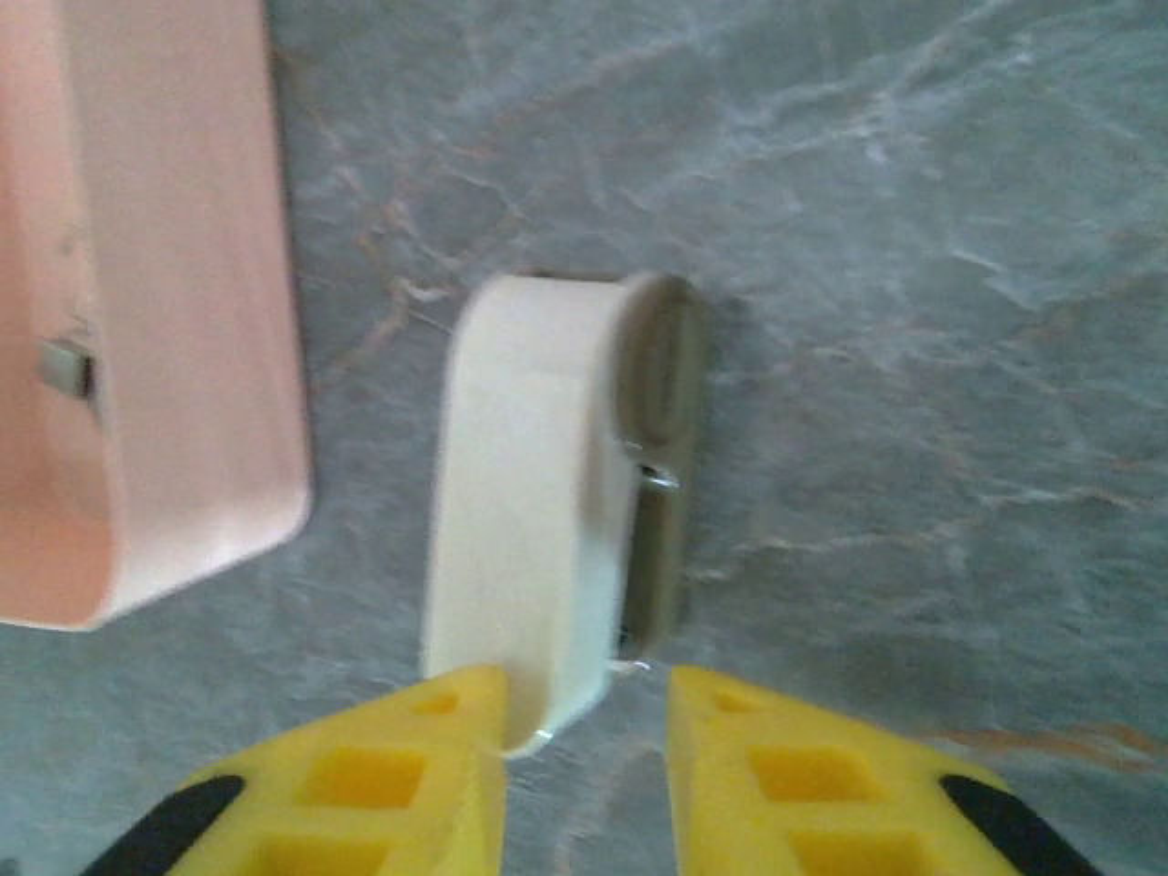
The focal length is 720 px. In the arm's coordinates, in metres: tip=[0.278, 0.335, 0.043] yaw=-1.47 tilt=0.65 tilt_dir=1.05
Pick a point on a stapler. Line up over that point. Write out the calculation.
Stapler: pixel (544, 548)
Where the gripper would land: (594, 700)
Gap right in the picture: about -0.001 m
Gap up in the picture: about 0.022 m
Picture right, in the arm's axes = (cos(yaw), sin(yaw)) = (cos(-1.47), sin(-1.47)) = (0.101, -0.995)
Picture up, in the arm's axes = (-sin(yaw), cos(yaw)) = (0.995, 0.101)
Move = gap right * picture right + gap up * picture up = -0.001 * (0.101, -0.995) + 0.022 * (0.995, 0.101) = (0.022, 0.003) m
New position = tip + move = (0.278, 0.335) + (0.022, 0.003) = (0.300, 0.338) m
Length of the move = sqrt(0.022^2 + 0.003^2) = 0.022 m
Lined up to begin with (within 0.02 m)? 0.022 >= 0.02, so no
